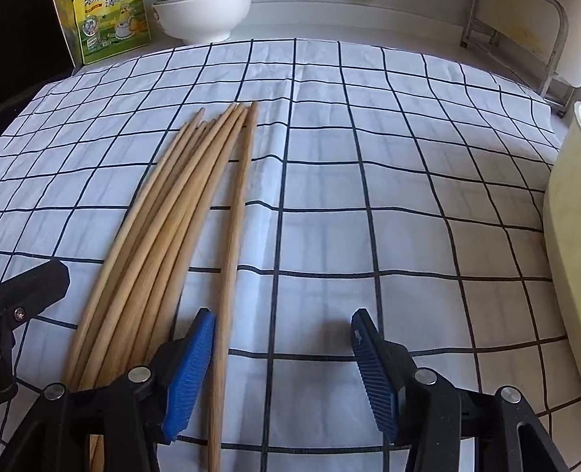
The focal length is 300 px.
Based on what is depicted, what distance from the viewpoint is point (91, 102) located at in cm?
25.1

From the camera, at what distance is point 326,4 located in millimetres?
369

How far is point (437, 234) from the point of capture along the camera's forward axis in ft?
0.493

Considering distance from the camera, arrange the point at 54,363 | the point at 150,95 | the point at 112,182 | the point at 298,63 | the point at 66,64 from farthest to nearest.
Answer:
the point at 66,64
the point at 298,63
the point at 150,95
the point at 112,182
the point at 54,363

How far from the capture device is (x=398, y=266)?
13.8cm

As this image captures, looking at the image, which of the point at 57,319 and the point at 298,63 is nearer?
the point at 57,319

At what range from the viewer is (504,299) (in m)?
0.127

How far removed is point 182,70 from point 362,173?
227 millimetres

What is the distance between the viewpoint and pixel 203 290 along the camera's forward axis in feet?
0.428

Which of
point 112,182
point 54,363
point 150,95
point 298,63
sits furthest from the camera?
point 298,63

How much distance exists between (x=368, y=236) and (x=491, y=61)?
43.8 cm

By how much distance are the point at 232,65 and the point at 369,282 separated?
10.04 inches

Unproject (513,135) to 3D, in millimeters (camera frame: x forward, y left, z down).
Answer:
(222, -216, -100)

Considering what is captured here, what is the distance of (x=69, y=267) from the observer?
137 millimetres

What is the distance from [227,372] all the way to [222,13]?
37.2 centimetres

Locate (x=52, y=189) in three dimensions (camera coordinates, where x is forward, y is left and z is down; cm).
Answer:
(17.5, 18.1, -3.8)

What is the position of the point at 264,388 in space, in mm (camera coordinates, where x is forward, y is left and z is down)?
(107, 10, 60)

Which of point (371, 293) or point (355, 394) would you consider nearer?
point (355, 394)

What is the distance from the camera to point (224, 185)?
17.0 centimetres

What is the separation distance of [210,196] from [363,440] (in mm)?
141

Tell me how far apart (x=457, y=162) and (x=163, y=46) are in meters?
0.411

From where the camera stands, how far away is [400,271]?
13.6 cm

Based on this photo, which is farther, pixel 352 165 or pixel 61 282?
pixel 352 165
